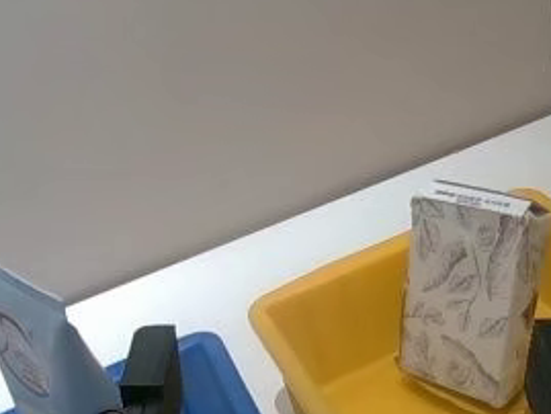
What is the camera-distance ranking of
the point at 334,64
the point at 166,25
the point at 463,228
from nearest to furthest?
the point at 463,228 → the point at 166,25 → the point at 334,64

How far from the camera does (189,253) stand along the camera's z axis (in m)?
0.608

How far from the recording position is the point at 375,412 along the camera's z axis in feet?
1.400

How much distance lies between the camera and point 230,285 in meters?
0.585

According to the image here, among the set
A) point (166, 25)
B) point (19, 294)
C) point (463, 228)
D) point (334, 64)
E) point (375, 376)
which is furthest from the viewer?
point (334, 64)

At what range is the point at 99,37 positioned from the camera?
1.710ft

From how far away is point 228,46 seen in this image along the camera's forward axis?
55.7 centimetres

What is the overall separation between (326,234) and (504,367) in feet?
0.824

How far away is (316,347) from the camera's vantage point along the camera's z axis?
44.1 centimetres

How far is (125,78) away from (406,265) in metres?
0.224

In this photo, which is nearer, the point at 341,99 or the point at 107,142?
the point at 107,142

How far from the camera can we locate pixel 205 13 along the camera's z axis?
1.782 feet

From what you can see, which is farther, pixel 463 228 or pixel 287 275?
pixel 287 275

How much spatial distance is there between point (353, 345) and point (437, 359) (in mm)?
57

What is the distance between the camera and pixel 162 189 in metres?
0.578

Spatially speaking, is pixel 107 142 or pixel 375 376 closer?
pixel 375 376

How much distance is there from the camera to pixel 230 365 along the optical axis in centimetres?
39.7

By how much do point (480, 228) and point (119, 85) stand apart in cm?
26.8

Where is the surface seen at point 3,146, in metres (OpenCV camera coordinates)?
(-0.171, -0.037, 0.521)

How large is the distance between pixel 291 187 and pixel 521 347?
0.269m

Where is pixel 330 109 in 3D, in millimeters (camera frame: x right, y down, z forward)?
(42, -72, 610)

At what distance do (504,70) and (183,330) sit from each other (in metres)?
0.338

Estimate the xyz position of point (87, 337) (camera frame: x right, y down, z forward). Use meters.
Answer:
(-0.128, 0.089, 0.555)
